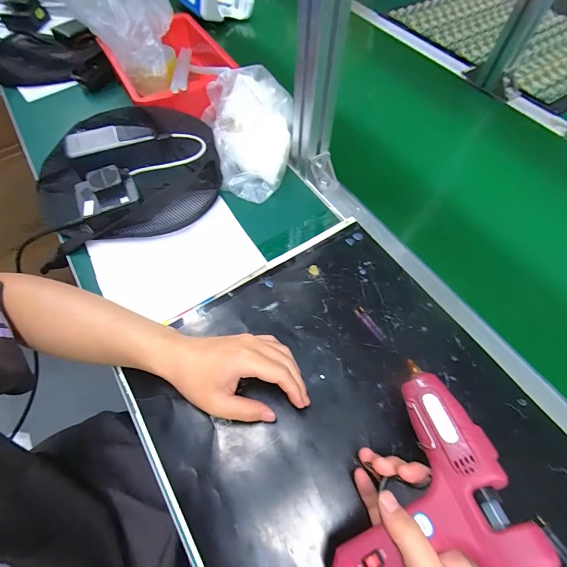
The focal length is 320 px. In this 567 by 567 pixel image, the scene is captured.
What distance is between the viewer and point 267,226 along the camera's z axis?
1.535ft

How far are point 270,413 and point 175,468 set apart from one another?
0.106 meters

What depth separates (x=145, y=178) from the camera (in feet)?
1.570

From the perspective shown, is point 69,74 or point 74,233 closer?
point 74,233

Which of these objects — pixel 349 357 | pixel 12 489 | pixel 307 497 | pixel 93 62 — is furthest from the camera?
pixel 93 62

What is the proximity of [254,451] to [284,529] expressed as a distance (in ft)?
0.230

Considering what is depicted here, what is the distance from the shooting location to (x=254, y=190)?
0.485m

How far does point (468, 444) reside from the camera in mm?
248

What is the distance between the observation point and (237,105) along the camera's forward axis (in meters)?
0.501

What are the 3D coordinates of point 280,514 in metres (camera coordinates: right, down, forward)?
(-0.003, 0.215, 0.299)

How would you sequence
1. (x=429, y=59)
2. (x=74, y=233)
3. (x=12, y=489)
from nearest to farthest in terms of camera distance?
(x=12, y=489) → (x=74, y=233) → (x=429, y=59)

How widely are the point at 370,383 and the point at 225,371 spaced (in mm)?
164

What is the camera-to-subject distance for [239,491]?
0.305 meters

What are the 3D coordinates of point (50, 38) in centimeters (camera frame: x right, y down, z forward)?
(-53.6, -56.5, 74.1)

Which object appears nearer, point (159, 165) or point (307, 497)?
point (307, 497)

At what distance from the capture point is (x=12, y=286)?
1.151ft

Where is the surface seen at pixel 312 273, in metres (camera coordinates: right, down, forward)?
(0.038, -0.013, 0.421)

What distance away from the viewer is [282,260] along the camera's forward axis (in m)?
0.435

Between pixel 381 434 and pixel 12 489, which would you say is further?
pixel 381 434

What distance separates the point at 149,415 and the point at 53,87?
2.265 feet

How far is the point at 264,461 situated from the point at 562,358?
1.143m

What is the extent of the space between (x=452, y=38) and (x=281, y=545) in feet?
3.102

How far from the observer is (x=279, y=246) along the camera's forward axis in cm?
45.3
